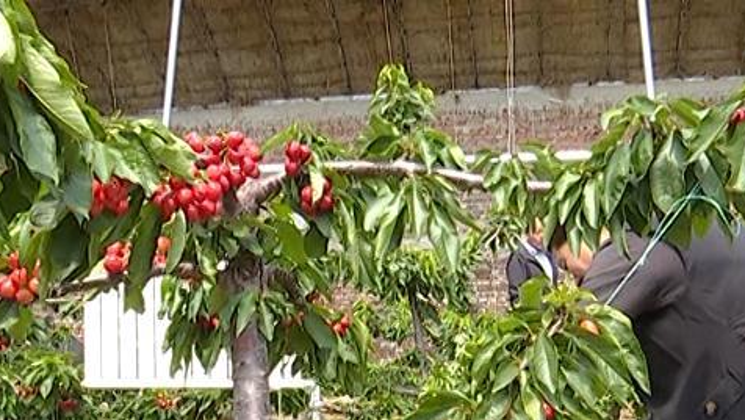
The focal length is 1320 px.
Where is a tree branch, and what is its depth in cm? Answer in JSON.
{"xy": [371, 170], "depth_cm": 168.9}
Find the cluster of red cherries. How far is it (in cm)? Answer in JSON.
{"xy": [210, 176], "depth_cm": 157.8}
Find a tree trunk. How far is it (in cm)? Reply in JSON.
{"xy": [418, 325], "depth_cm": 383.0}
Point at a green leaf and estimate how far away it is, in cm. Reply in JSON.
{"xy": [141, 257], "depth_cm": 151.1}
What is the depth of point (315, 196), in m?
1.640
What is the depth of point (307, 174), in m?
1.679
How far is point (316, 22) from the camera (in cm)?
499.5
